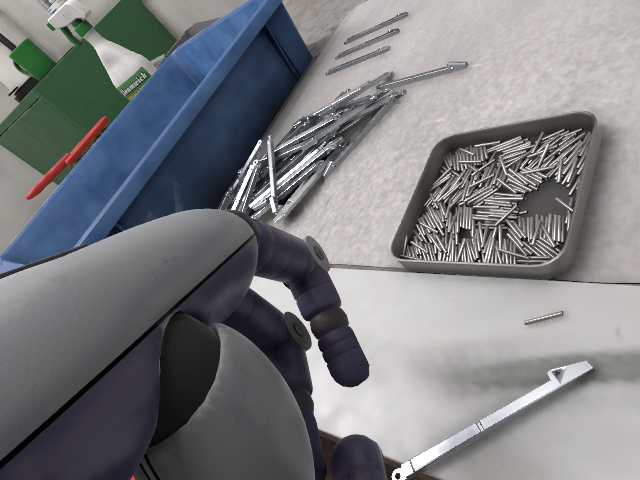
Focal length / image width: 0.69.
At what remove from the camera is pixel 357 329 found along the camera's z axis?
26.5 centimetres

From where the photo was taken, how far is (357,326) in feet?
0.875

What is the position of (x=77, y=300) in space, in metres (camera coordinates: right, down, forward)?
(-0.037, 0.009, 0.067)

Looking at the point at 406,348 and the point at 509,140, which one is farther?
the point at 509,140

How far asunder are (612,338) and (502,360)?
0.144 ft

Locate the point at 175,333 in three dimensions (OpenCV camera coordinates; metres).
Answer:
(-0.026, 0.017, 0.080)

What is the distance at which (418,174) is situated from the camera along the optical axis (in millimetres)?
323

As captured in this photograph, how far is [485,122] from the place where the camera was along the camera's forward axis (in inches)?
12.30

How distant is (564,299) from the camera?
0.658 ft

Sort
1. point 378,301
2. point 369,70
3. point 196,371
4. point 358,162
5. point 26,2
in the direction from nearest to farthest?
point 196,371 → point 378,301 → point 358,162 → point 369,70 → point 26,2

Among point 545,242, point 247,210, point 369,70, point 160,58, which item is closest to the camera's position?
point 545,242

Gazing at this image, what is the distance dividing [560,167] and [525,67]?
0.383ft

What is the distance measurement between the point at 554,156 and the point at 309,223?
189 mm

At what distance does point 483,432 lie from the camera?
185 mm

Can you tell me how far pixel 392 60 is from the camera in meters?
0.460

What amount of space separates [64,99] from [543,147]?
1.332 m

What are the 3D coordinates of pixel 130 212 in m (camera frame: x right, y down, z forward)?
(-0.186, -0.027, 0.437)

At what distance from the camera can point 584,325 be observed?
18.9 centimetres

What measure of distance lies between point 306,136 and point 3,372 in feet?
1.283

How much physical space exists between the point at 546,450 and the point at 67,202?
2.224ft

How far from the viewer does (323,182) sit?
399 millimetres

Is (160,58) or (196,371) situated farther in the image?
(160,58)

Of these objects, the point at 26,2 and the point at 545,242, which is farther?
the point at 26,2
